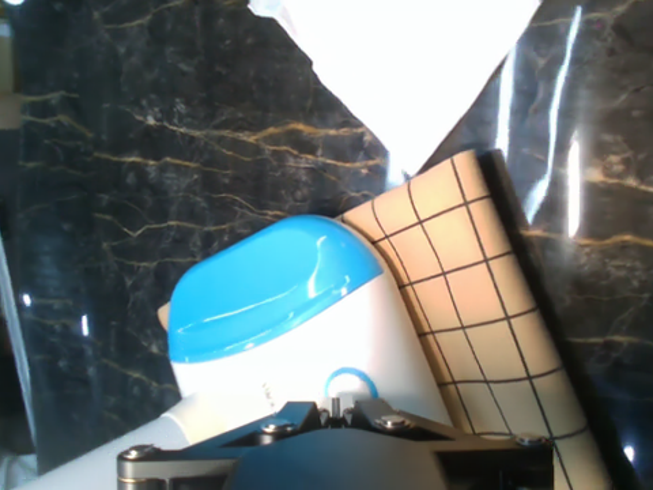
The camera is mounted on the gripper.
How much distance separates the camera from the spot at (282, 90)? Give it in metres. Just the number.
0.31

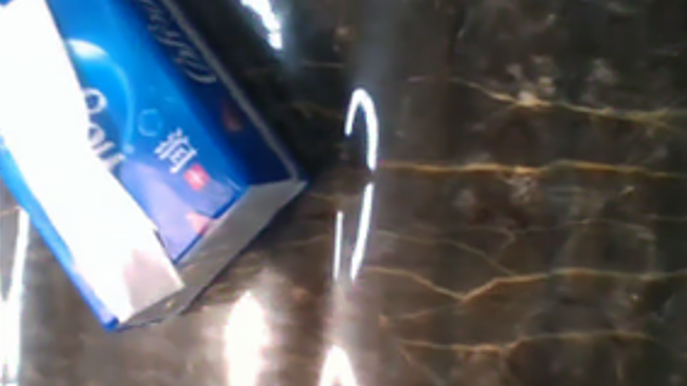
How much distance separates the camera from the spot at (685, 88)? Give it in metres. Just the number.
0.36

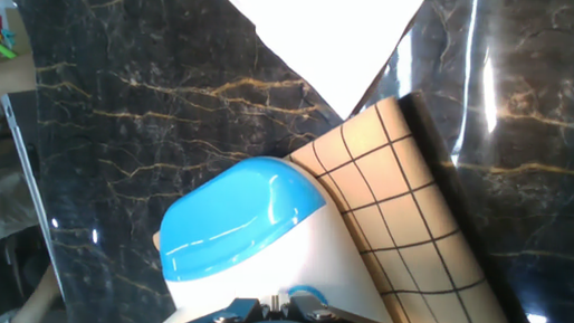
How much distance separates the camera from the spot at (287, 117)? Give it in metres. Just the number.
0.28

